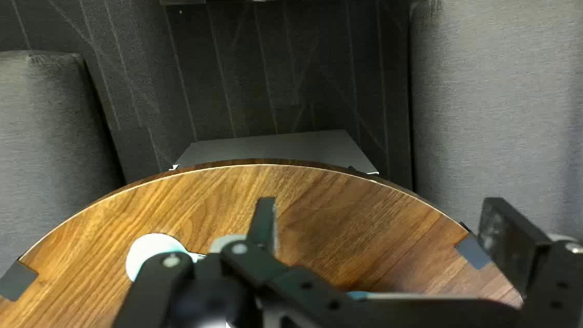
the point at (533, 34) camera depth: 0.94 m.
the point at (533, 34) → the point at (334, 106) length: 0.66 m.
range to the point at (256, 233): 0.13 m.
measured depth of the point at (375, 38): 1.34 m.
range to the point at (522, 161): 1.03 m.
